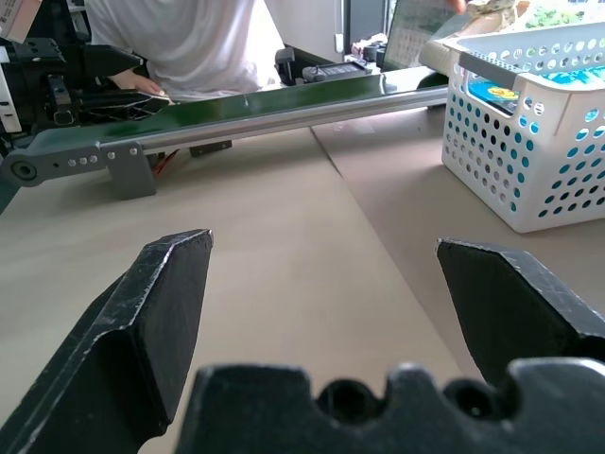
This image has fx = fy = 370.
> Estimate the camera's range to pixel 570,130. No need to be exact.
The depth is 26 cm.
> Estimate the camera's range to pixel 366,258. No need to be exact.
The depth is 32 cm.
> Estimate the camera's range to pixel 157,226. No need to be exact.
The depth is 38 cm.
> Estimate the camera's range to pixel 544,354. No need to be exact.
The depth is 6 cm.
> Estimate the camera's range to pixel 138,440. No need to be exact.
The depth is 6 cm.
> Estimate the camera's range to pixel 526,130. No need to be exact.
The depth is 29 cm.
